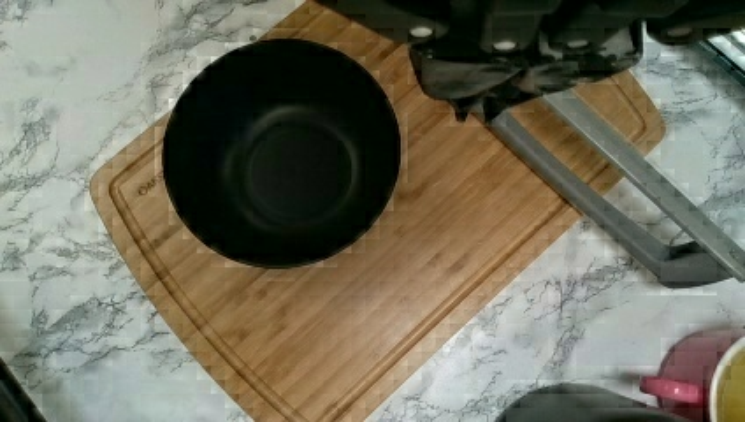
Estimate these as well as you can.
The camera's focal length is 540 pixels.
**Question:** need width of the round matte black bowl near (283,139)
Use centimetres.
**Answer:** Close to 16.8 centimetres.

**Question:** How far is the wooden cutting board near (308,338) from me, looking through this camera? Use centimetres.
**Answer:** Approximately 42.3 centimetres.

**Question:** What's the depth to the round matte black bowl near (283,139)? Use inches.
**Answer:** Roughly 17.7 inches from the viewpoint.

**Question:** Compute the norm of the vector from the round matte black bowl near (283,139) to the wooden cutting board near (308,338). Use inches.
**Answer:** They're about 6.4 inches apart.

